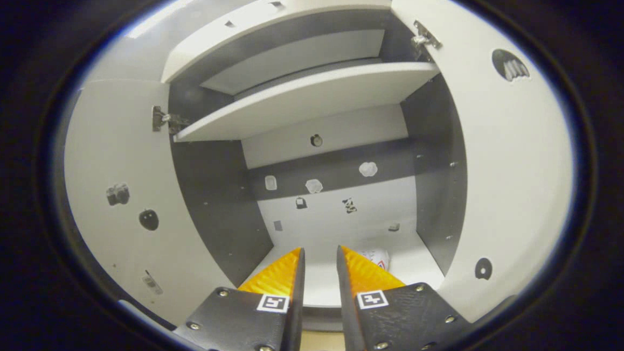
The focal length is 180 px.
Pixel (x=316, y=228) is farther from the camera than pixel (x=414, y=247) by 6.0 inches.
The distance between the lens and pixel (x=407, y=167) is 17.0 inches.
Relative to the camera, pixel (x=208, y=110) is deeper than pixel (x=431, y=185) by 3.3 inches.
Seen from the camera, pixel (x=360, y=151) lies at a depth of 17.9 inches.
As the crow flies, pixel (x=414, y=247) to pixel (x=407, y=167) is 10.2 inches.
The scene depth at pixel (x=334, y=269) is 15.5 inches.
